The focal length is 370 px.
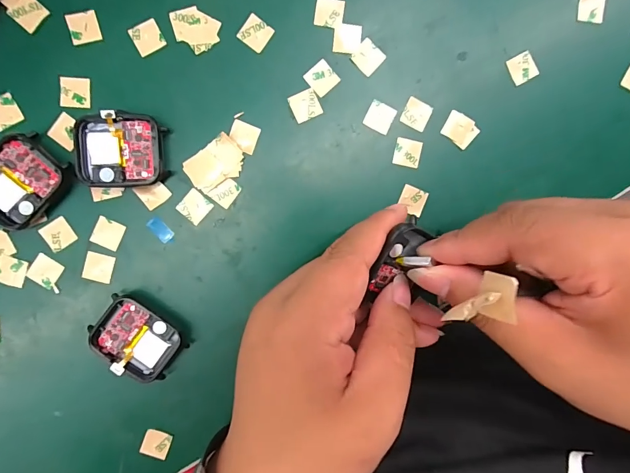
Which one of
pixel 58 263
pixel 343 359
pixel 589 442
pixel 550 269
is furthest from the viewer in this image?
pixel 58 263

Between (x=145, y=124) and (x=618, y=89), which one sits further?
(x=618, y=89)

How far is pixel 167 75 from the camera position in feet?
0.650

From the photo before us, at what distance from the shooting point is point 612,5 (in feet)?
0.703

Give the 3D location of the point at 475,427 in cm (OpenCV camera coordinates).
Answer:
(8.6, 10.3, 19.9)

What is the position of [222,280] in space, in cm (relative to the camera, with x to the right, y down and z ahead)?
(-5.3, 2.5, 21.0)

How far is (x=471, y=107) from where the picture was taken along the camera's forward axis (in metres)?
0.212

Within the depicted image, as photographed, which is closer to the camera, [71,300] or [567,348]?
[567,348]

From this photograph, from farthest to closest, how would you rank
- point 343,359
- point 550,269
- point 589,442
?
point 589,442
point 343,359
point 550,269

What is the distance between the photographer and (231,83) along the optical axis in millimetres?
203

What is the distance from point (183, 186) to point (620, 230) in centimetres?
19.5

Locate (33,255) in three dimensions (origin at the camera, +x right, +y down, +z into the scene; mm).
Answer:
(-155, 11, 200)

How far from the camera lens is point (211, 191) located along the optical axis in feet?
0.670

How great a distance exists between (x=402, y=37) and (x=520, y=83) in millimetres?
75

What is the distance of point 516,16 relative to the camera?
21.0 centimetres

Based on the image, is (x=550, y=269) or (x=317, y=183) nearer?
(x=550, y=269)

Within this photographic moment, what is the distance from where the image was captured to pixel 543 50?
0.214 meters

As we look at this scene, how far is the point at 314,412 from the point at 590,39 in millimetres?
256

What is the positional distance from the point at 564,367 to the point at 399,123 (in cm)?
14.2

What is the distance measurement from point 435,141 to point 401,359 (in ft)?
0.412

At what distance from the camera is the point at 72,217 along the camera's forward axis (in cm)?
20.0

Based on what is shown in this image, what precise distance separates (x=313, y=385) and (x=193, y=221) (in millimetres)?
114

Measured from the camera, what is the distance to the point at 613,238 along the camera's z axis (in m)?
0.119
